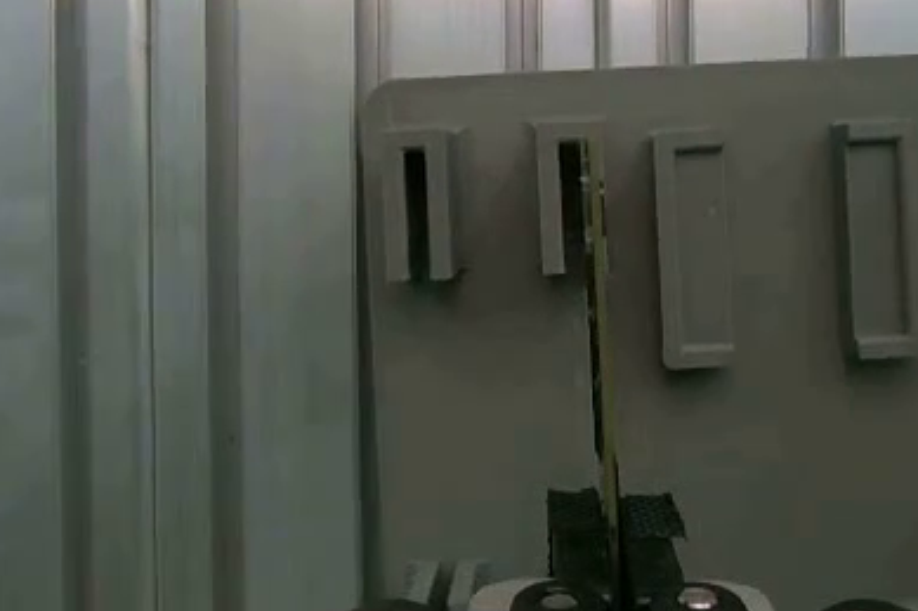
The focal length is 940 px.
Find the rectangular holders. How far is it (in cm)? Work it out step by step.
Pixel: (874, 237)
Edge pixels: (873, 124), (889, 359)
Size in pixels = √((889 − 873)² + (359 − 124)²) = 236 px
True size ≈ 5.7 cm
Distance from the camera = focal length × true size ÷ size in pixels = 940 × 5.7 ÷ 236 = 22.7 cm
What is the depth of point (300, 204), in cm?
24.5
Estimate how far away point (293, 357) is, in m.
0.244
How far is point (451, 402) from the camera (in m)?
0.239
